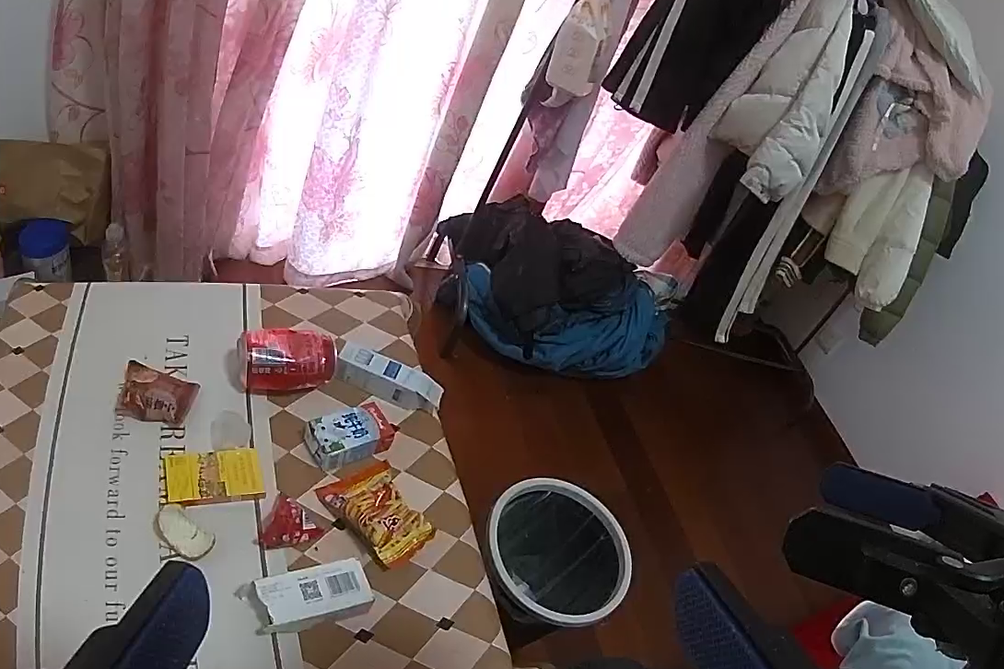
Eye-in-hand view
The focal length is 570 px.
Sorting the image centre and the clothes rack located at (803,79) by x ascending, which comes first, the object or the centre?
the centre
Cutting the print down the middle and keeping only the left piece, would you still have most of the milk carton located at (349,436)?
yes
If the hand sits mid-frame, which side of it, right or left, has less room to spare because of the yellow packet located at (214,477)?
left
